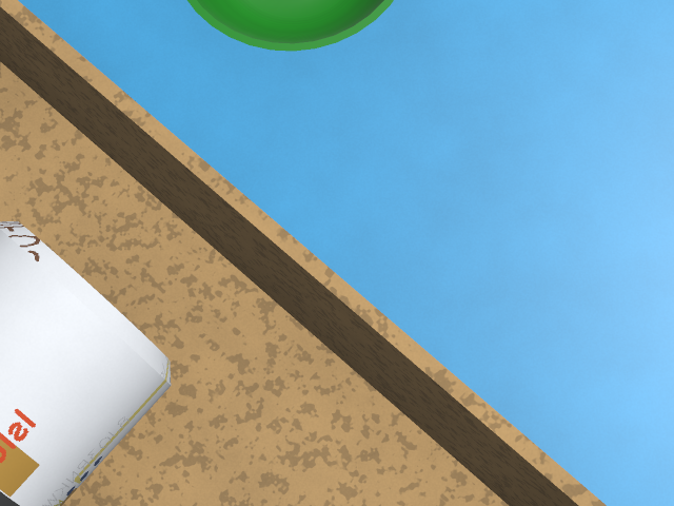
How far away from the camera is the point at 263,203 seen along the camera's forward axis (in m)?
0.532

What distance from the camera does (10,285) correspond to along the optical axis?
0.440m

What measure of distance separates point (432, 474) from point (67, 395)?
139 millimetres

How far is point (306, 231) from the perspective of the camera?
52.9 centimetres

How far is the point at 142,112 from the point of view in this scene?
415 millimetres

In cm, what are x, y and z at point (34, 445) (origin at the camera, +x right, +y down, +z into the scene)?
(-9.5, 6.0, 43.9)

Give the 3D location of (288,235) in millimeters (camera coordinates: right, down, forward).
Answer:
(-14, -5, 405)

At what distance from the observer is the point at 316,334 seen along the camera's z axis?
0.509 m

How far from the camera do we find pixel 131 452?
508 mm

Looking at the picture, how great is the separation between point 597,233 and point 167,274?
161mm

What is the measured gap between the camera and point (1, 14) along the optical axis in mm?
436

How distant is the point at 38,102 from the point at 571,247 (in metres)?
0.211

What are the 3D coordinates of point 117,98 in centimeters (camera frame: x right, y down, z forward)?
(-6.5, -4.6, 41.6)

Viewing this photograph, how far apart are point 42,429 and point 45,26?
0.125 metres

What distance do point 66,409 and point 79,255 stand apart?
0.324ft

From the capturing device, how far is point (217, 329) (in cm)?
51.8

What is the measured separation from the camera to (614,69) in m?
0.541
